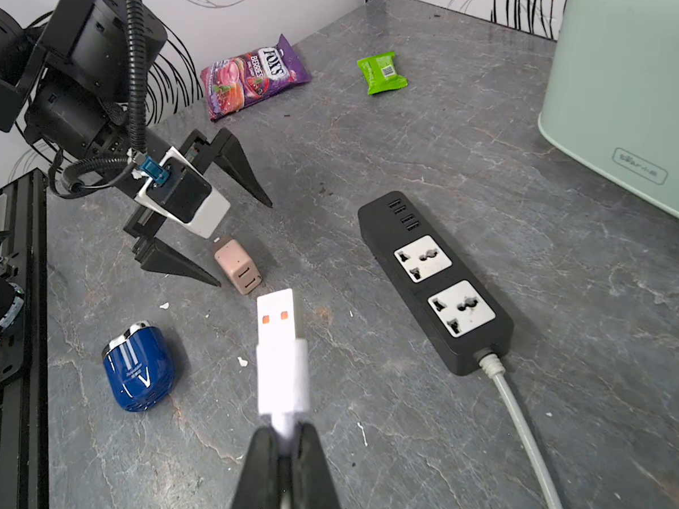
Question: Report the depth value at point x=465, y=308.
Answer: 30.1 cm

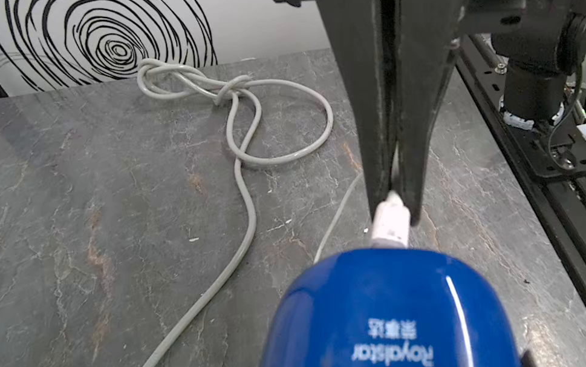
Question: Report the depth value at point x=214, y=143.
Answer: 52.4 cm

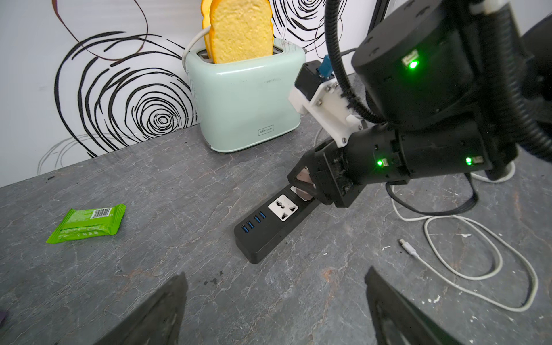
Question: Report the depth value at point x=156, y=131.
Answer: 47.8 cm

